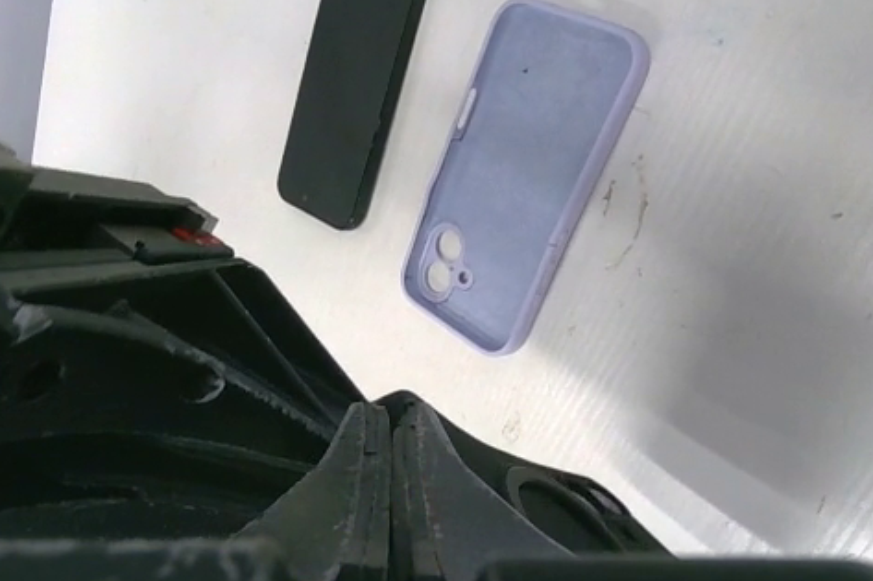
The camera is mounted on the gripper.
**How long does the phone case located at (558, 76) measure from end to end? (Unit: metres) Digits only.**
0.151

